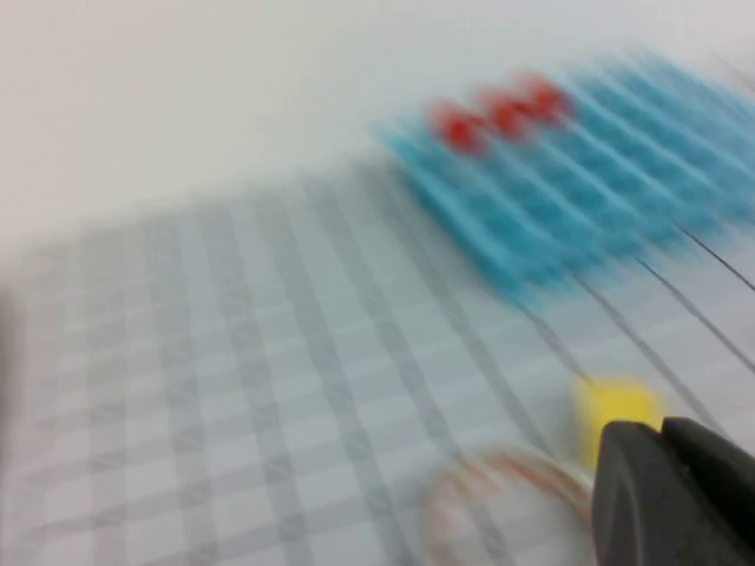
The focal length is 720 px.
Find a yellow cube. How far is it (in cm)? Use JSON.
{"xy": [614, 403], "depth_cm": 36.7}
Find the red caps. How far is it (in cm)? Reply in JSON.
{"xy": [501, 112], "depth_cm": 52.0}
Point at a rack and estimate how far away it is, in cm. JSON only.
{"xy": [590, 189], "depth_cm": 49.7}
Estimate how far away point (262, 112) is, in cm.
62.0
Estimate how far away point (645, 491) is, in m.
0.090
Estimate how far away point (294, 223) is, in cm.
59.8
